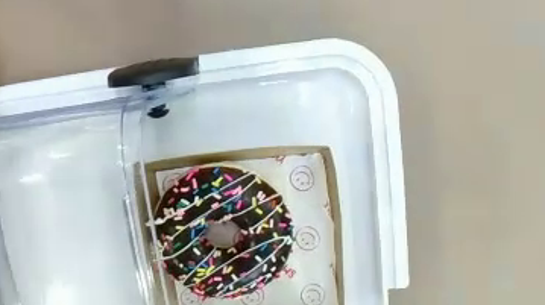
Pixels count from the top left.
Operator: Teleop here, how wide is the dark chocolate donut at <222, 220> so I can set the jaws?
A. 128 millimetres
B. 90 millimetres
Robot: B
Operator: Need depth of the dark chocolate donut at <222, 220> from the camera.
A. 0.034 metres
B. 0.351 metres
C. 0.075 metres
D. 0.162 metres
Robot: B
